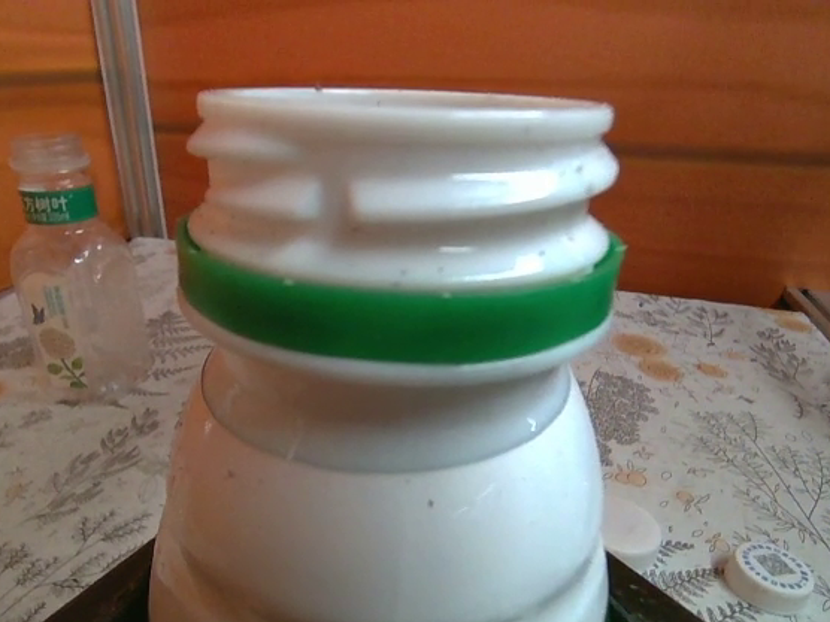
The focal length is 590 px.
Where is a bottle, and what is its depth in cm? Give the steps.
Pixel: (73, 267)
Opposite edges: (46, 136), (98, 398)
Apparent span = sqrt((98 - 46)^2 + (398 - 136)^2) = 267 px
Actual span: about 15.9 cm
Distance = focal length * actual span / apparent span = 590 * 15.9 / 267 = 35.1 cm
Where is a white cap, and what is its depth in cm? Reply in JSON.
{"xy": [769, 577], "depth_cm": 23.9}
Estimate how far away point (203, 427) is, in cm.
6.9
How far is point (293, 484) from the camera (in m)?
0.061
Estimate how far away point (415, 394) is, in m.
0.059
